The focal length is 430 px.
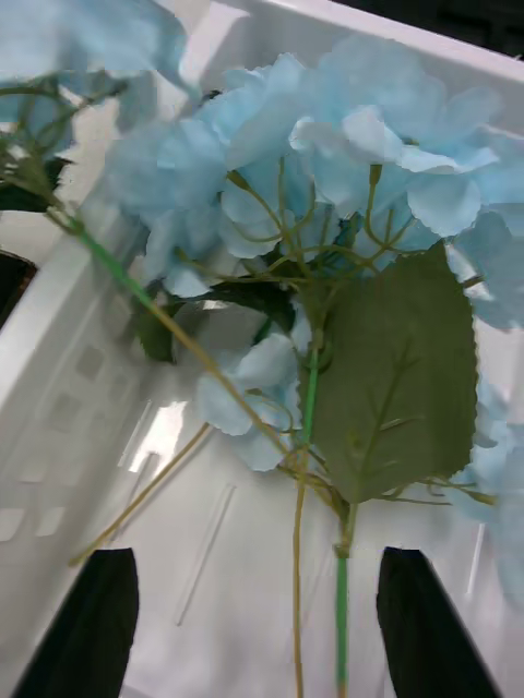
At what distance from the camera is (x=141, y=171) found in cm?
17.3

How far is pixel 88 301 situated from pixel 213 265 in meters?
0.060

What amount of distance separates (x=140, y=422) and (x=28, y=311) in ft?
0.363

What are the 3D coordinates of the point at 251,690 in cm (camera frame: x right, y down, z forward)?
(-0.4, 17.2, 21.2)

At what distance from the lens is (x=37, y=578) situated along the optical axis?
212 millimetres

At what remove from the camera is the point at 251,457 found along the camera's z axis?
23.3 cm

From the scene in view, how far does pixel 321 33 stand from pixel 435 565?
0.292 meters

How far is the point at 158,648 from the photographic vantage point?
21.6 cm

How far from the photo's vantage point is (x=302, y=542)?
235 mm

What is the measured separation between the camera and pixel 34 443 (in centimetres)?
17.8

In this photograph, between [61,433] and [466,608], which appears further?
[466,608]

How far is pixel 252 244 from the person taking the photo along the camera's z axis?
19.2cm

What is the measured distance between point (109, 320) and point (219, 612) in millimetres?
161

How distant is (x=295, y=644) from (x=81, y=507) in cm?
13.2

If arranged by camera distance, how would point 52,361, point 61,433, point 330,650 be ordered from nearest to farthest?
1. point 52,361
2. point 61,433
3. point 330,650

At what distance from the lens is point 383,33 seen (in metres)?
0.214

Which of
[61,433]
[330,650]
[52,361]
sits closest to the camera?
[52,361]

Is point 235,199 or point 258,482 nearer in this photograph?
point 235,199

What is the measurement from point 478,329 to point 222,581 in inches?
8.70

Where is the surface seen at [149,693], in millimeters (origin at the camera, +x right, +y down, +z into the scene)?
(-55, 171, 210)

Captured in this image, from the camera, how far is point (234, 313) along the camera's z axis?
279 millimetres

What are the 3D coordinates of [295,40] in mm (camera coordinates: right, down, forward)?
(19, -165, 227)

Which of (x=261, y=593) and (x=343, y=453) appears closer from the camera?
(x=343, y=453)
